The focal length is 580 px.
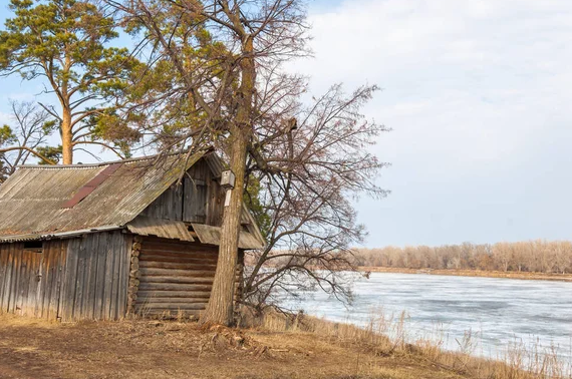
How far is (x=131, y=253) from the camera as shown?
47.4ft

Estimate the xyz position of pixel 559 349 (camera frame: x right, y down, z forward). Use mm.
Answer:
(8477, 4963, 18095)

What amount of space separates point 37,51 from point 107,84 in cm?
303

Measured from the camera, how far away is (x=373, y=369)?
9.81 meters

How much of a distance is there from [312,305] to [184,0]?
2308 centimetres

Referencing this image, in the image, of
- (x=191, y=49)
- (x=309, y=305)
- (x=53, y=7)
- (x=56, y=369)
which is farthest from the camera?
(x=309, y=305)

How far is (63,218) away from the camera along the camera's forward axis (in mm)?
15731

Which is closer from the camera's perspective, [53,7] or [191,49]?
[191,49]

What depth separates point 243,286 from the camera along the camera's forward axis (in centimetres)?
1961

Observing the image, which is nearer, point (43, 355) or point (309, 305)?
point (43, 355)

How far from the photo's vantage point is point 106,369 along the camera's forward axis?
8724 mm

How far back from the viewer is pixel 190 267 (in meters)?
16.1

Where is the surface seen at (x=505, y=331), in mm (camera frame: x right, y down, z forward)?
(8476, 5491, 22546)

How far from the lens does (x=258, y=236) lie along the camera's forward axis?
16892 millimetres

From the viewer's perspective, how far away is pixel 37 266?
50.2 ft

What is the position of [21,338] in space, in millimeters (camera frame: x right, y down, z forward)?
(-5308, 2991, 11602)

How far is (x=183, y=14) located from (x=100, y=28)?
5.93 ft

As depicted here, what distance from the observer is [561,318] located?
89.4ft

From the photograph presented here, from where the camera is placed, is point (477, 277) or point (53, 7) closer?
point (53, 7)

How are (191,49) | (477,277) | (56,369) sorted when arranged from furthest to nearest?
(477,277)
(191,49)
(56,369)

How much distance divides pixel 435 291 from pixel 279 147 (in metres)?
32.1

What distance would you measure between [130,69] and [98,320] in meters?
14.3

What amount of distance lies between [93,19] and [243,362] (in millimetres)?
7764
